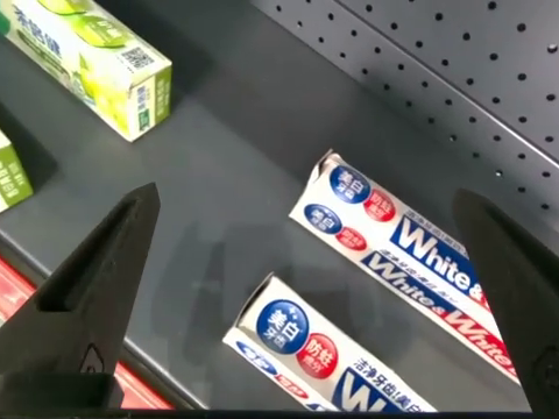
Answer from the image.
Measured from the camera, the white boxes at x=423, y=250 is 227 mm away.
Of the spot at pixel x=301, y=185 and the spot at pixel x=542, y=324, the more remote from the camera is the spot at pixel x=301, y=185.
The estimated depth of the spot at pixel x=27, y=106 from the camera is 251 mm.
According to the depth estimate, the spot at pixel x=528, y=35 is 256 mm from the camera.
